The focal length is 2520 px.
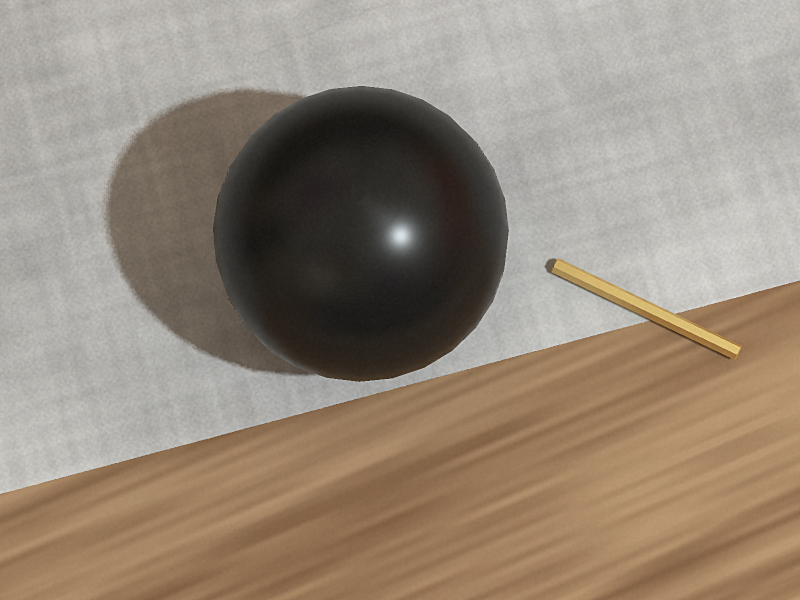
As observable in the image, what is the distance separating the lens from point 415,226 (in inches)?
21.23

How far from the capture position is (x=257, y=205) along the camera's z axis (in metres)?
0.546

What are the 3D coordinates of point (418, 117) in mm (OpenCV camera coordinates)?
(4, -40, 553)

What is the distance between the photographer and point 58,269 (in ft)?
1.980

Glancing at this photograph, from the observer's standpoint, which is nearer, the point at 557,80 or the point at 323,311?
the point at 323,311

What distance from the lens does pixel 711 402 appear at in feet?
1.951

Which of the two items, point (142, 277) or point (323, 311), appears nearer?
point (323, 311)

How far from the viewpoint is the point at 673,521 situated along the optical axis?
1.929ft

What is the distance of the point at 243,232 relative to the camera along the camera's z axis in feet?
1.800

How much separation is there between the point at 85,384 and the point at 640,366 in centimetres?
13.2

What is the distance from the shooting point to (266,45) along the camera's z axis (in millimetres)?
617

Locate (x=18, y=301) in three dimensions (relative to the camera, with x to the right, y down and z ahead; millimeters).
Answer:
(-91, 0, 602)

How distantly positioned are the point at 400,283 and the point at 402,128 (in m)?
0.035

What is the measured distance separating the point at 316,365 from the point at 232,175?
46 millimetres

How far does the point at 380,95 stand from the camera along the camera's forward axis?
0.557 m

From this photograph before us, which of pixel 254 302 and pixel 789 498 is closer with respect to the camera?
pixel 254 302
